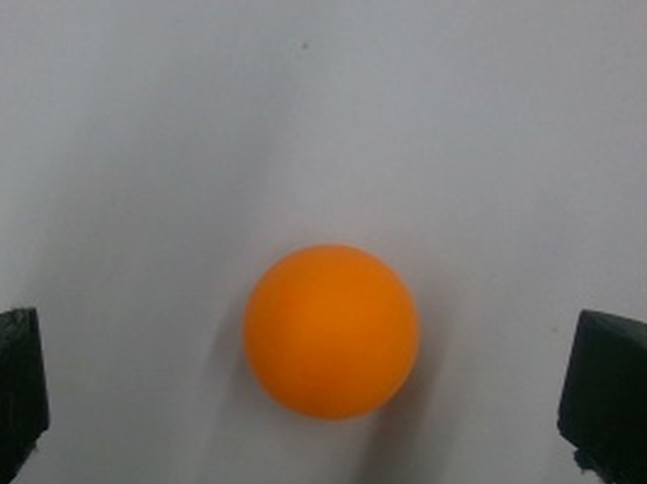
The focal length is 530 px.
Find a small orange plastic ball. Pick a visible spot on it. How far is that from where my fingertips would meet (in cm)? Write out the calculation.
Where the fingertips would meet: pixel (303, 322), depth ~ 11.2 cm
Small orange plastic ball: pixel (332, 331), depth ~ 10.6 cm
Forward = object depth - fingertip depth = 10.6 - 11.2 = -0.6 cm
Right of the fingertips ~ 0.5 cm
Down from the fingertips ~ 0.2 cm
Straight-line distance = sqrt(forward**2 + right**2 + down**2) = sqrt((-0.6)**2 + 0.5**2 + 0.2**2) = 0.8 cm
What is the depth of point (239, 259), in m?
0.148
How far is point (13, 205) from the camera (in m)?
0.164
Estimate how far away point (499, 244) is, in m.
0.136
